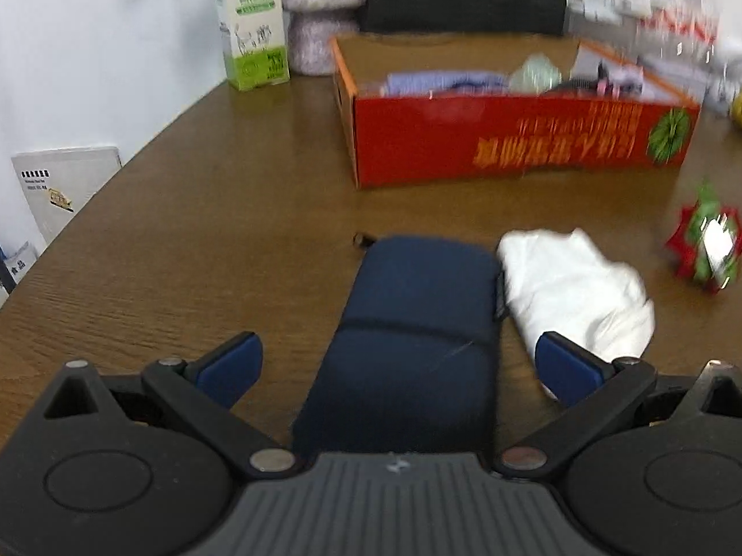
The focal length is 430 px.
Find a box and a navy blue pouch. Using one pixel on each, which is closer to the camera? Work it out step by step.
Box: pixel (516, 140), depth ≈ 30.8 cm
Navy blue pouch: pixel (413, 330), depth ≈ 18.7 cm
Compare the depths: 18.7 < 30.8
Closer: navy blue pouch
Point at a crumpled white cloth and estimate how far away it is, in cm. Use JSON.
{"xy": [574, 290], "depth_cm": 20.7}
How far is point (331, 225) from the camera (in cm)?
27.6
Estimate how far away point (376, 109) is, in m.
0.271
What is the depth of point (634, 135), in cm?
32.7
